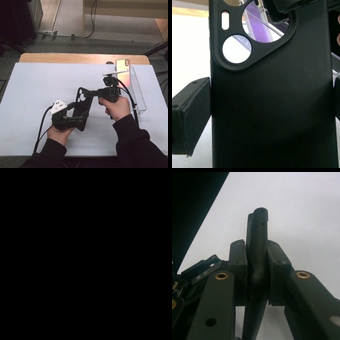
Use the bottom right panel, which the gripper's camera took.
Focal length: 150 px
- What's the range from the camera to the point at [338, 270]? Report lengths in centimetres.
- Around 20.1 centimeters.
- What's the range from the camera to the point at [272, 290]? Report lengths in centimetres.
- Around 8.3 centimeters.
- What's the range from the camera to the point at [241, 179]? Report lengths in centimetres.
- Around 40.9 centimeters.
- What's the range from the camera to the point at [191, 264]? Report lengths in centimetres.
- Around 44.1 centimeters.
- What's the range from the camera to the case at [257, 238]? Report lengths in centimetres.
- Around 10.3 centimeters.
